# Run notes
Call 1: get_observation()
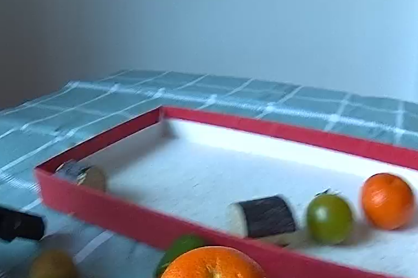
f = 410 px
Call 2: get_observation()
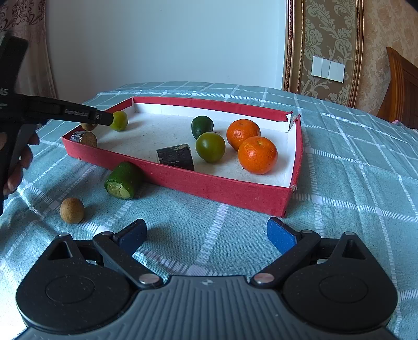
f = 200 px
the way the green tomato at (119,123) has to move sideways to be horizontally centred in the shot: right.
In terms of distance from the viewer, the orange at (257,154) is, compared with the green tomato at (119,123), closer.
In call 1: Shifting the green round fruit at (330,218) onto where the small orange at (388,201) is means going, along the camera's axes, 48 mm right, 10 mm up and 11 mm forward.
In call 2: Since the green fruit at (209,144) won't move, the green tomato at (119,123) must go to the right in the image to meet it.
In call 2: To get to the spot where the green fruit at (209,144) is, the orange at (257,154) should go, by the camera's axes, 50 mm left, 13 mm up and 21 mm forward.
